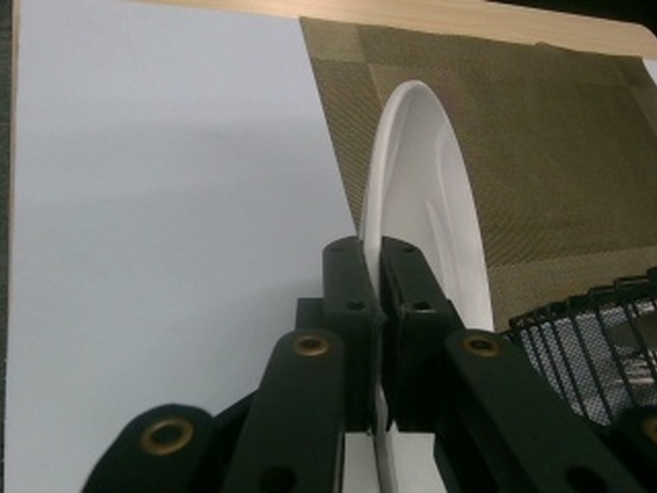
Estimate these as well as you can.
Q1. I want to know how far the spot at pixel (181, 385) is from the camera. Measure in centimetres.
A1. Approx. 24.4 cm

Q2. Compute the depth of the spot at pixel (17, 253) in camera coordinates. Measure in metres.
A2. Approx. 0.244 m

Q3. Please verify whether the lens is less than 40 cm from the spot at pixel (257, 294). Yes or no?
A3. Yes

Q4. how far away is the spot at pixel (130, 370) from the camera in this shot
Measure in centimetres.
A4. Approx. 23.8 cm

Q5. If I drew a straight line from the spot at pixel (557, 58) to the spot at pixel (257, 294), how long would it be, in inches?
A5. Approx. 17.7 in

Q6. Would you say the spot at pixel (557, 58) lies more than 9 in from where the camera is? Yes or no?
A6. Yes

